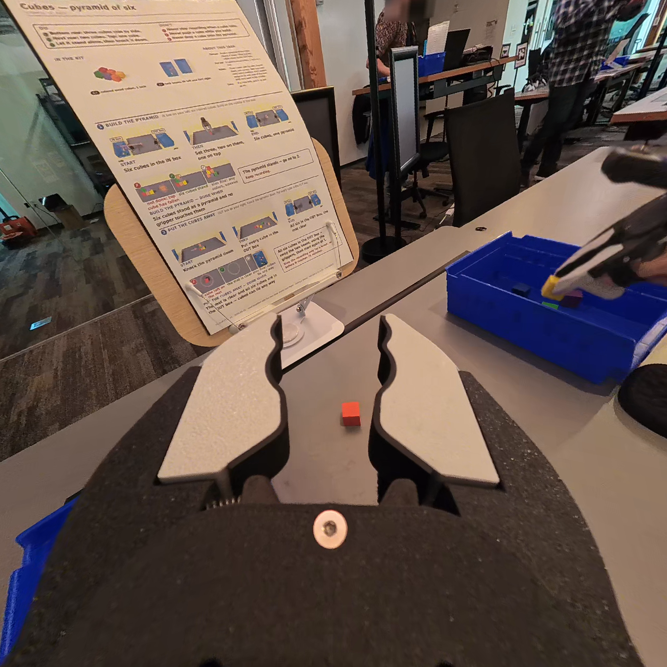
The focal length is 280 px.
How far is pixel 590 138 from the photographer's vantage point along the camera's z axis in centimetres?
403.4

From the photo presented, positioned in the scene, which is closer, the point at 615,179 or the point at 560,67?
the point at 615,179

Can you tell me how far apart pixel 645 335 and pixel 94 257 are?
486.5 cm

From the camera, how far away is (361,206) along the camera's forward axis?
337.8cm

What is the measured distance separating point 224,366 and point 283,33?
5194mm

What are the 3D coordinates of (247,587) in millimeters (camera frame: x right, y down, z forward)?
(-13, 39, 43)

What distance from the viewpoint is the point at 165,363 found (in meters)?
1.733

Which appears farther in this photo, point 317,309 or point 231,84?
point 317,309

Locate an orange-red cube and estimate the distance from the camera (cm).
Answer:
(351,414), 41.0 cm

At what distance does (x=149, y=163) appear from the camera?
349mm

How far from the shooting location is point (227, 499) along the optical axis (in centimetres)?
6.5

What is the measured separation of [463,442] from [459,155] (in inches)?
53.57

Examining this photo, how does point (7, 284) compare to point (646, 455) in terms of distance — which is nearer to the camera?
point (646, 455)

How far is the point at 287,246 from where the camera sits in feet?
1.485

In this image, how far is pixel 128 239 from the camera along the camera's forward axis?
34.8 centimetres

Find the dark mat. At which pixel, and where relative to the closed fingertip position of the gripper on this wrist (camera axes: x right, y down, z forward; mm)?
(324, 451), offset (-11, 176, 254)

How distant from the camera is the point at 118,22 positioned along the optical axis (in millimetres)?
351

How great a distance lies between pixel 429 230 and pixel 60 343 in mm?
3141

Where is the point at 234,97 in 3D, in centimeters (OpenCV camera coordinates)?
(-14.2, -33.8, 40.0)
